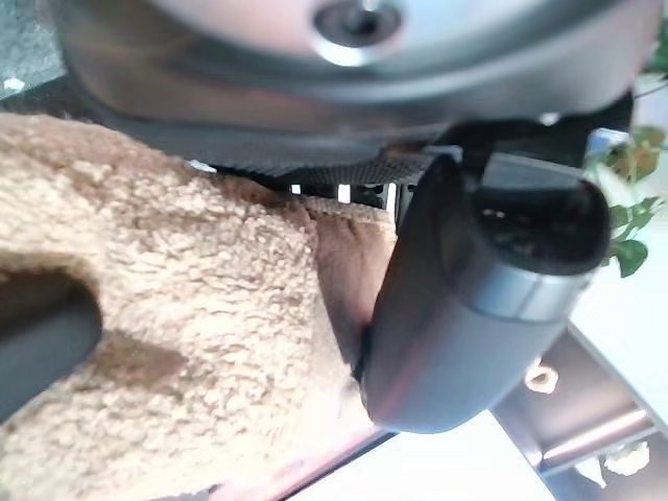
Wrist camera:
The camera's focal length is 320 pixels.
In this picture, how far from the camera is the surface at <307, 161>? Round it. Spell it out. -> Seven centimetres.
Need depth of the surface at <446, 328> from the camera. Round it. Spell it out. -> Seven centimetres.
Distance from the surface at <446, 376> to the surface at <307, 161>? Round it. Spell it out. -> Six centimetres.
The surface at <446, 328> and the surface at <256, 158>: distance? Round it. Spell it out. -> Five centimetres.
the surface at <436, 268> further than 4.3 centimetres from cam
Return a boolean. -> True
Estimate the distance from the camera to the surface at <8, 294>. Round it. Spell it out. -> Seven centimetres.
